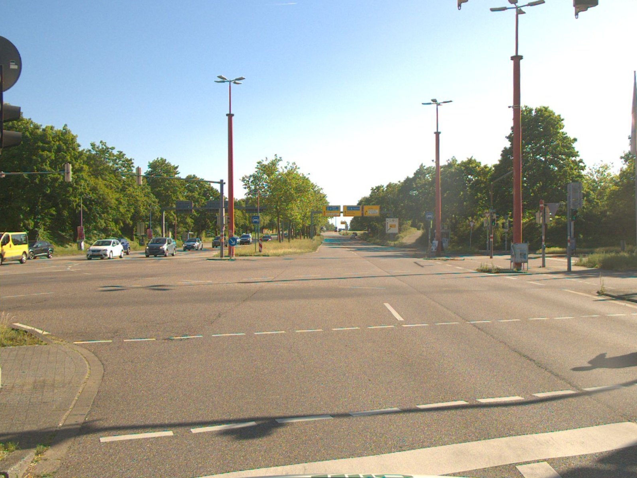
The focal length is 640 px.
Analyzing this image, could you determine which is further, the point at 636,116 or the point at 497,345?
the point at 636,116

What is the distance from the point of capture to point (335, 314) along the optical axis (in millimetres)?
13063

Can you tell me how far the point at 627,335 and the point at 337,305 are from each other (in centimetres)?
627

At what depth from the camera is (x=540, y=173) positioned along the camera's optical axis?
6213 cm

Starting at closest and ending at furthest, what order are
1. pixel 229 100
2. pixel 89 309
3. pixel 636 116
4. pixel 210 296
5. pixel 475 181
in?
pixel 89 309 < pixel 210 296 < pixel 636 116 < pixel 229 100 < pixel 475 181

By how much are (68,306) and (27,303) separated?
1.44m

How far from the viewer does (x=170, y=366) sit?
7948 millimetres

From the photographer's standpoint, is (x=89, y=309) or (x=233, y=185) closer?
(x=89, y=309)

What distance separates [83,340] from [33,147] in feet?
196

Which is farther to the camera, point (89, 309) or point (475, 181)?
point (475, 181)

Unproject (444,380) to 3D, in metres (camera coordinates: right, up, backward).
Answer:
(1.40, -1.50, -7.16)

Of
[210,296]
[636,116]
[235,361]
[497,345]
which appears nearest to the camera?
[235,361]

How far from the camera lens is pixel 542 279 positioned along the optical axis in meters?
23.5

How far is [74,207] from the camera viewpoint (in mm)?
72311

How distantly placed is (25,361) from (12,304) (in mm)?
7720

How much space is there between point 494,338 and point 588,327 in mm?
2475

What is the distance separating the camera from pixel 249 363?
8129 mm

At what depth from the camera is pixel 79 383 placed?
7.05 metres

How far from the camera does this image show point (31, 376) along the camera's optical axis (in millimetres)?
7389

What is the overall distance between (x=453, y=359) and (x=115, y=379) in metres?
4.21

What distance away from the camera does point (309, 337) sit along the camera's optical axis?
10.2 metres

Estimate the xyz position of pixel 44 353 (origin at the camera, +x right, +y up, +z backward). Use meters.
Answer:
(-3.75, -1.50, -8.87)

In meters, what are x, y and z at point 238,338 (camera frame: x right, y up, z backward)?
(-1.25, -1.49, -10.12)
